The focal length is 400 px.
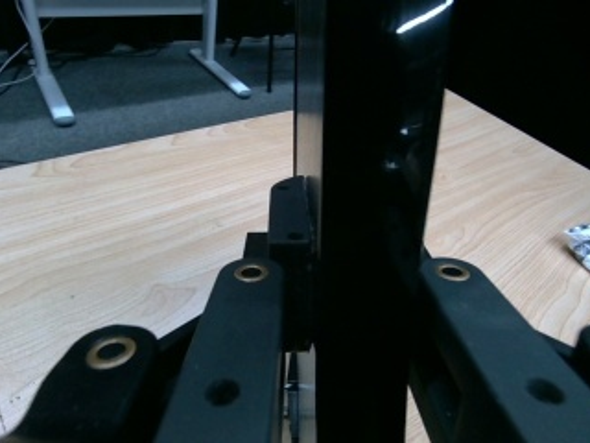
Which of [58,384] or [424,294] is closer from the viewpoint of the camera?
[58,384]

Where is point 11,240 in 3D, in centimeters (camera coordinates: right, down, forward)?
(-19.5, 1.3, 27.5)

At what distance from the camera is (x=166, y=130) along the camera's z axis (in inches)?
62.13

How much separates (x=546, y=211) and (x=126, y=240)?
0.429 metres

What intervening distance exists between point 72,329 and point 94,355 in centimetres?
20.9

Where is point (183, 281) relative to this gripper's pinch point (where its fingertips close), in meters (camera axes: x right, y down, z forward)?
(-0.083, 0.046, 0.170)

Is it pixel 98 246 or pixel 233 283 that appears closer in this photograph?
pixel 233 283

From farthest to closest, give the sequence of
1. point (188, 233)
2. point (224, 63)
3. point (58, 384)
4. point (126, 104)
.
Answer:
point (224, 63) > point (126, 104) > point (188, 233) > point (58, 384)

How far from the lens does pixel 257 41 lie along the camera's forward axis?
242.0 cm

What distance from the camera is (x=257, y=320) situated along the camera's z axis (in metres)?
0.065

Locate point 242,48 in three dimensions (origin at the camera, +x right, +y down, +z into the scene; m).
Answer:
(-0.306, -1.003, 2.324)

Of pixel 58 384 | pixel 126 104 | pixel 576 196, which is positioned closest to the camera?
pixel 58 384

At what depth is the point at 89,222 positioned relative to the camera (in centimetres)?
30.0

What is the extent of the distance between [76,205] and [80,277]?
0.238 ft

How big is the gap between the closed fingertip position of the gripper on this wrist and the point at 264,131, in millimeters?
354

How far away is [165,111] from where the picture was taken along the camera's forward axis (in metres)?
1.670

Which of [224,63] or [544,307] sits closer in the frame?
[544,307]

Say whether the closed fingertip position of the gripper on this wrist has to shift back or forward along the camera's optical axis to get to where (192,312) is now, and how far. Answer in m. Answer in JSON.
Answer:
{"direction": "forward", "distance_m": 0.154}

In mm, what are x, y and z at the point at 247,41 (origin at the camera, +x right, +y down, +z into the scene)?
(-282, -1076, 2391)

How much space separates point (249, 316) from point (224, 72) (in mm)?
2091

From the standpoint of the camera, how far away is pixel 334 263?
0.063 m

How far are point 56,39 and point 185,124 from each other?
73.2 cm

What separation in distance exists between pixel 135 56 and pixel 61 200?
77.19 inches

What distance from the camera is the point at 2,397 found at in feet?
0.669

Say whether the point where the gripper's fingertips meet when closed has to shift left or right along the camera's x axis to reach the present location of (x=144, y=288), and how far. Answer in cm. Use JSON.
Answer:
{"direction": "left", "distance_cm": 10.6}

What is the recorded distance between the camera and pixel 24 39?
1701mm

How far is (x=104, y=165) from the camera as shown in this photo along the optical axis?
1.152ft
